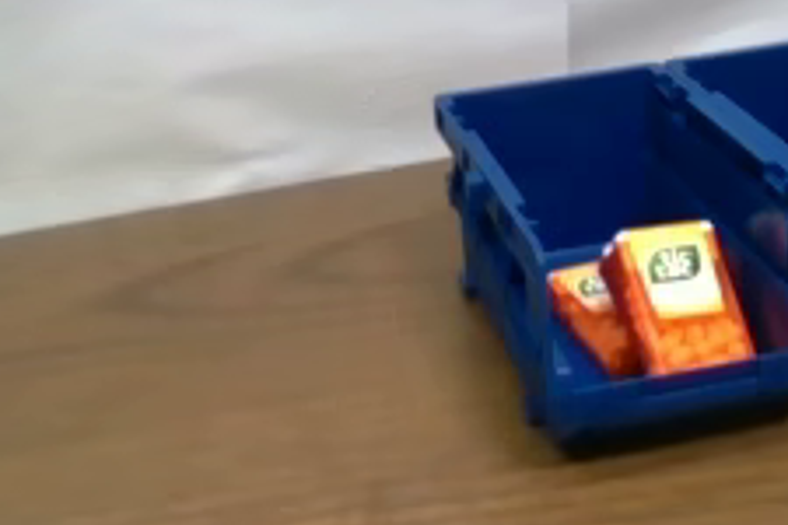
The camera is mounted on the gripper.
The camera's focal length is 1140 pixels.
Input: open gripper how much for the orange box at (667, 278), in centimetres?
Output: 3.8 cm
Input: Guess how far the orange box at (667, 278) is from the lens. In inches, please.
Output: 15.5 in
